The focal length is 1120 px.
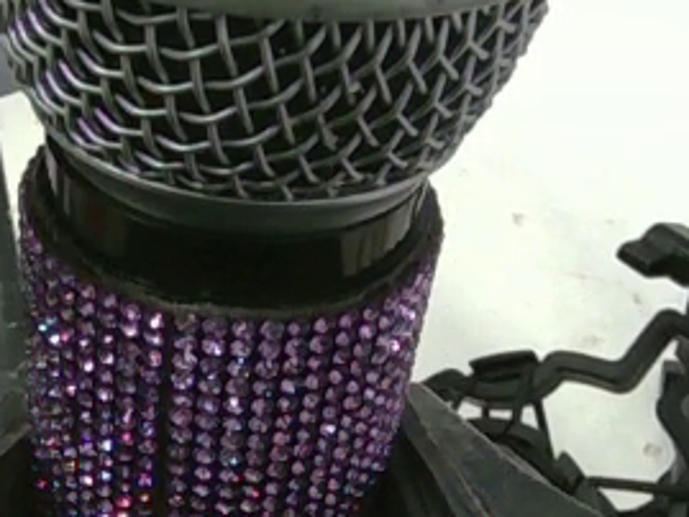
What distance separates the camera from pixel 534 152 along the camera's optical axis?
0.578 meters

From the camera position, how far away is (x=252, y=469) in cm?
10.0

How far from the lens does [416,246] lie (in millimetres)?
99

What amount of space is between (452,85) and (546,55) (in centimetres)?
56.2

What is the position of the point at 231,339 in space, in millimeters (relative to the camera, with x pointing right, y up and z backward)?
(-9, -7, -91)

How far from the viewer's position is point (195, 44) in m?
0.072

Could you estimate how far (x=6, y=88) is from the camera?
71.3cm

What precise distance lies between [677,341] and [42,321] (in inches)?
8.44

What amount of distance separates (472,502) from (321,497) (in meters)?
0.015

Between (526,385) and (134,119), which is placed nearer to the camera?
(134,119)

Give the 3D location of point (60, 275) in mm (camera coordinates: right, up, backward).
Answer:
(-24, -1, -93)

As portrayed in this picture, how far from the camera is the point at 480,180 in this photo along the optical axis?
0.571 metres

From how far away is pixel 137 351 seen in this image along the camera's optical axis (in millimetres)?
92

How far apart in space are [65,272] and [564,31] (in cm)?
57.5

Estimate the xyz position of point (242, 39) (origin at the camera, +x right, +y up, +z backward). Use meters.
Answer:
(-0.007, 0.014, -0.071)

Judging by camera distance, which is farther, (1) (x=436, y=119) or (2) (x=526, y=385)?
(2) (x=526, y=385)

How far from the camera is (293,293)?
3.63 inches

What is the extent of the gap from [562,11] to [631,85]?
7.3 centimetres

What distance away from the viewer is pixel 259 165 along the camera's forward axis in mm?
81
